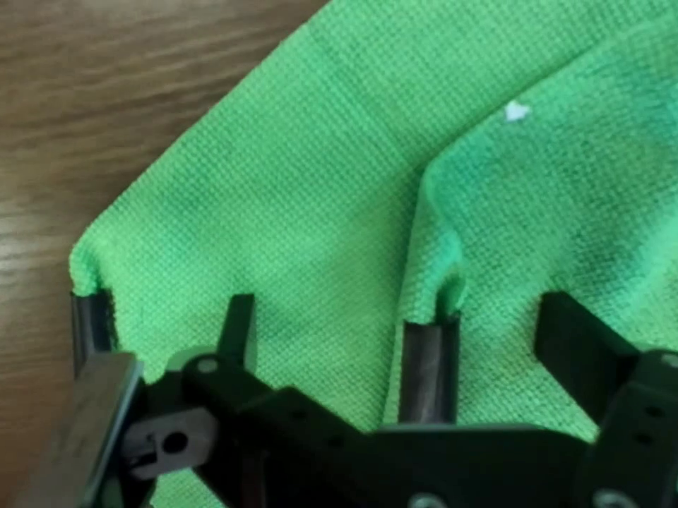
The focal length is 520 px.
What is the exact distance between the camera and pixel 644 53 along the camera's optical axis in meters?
0.14

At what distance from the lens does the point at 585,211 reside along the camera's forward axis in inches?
5.92

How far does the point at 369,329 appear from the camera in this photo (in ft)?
0.53

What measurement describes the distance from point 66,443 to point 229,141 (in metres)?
0.09

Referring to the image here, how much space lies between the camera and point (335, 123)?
0.15 m

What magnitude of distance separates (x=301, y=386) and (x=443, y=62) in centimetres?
10.6

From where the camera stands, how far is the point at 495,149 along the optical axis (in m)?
0.15

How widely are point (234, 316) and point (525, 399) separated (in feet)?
0.31

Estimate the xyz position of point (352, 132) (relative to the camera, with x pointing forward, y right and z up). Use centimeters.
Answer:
(14.8, 0.4, 3.5)

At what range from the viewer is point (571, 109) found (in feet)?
0.47

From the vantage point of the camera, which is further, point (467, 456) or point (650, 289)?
point (650, 289)

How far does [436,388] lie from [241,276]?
6.7 cm

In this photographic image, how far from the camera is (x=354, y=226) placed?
155 mm

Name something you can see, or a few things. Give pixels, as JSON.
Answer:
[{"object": "glossy dark band", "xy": [429, 371]}]

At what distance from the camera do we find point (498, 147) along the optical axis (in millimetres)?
147

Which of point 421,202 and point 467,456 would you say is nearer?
point 467,456

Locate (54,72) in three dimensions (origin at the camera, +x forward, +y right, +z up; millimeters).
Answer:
(147, -83, 53)
